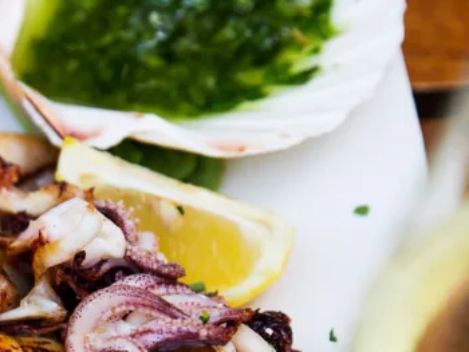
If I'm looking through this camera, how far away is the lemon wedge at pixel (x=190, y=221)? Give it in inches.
Somewhere near 19.4 inches.
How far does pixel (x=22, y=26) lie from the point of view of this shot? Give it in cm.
It's about 56.8 centimeters away.
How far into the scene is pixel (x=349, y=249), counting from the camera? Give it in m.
I'd say 0.499 meters.
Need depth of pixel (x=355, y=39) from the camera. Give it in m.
About 0.540 meters from the camera.
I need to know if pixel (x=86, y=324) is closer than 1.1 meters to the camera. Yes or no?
Yes
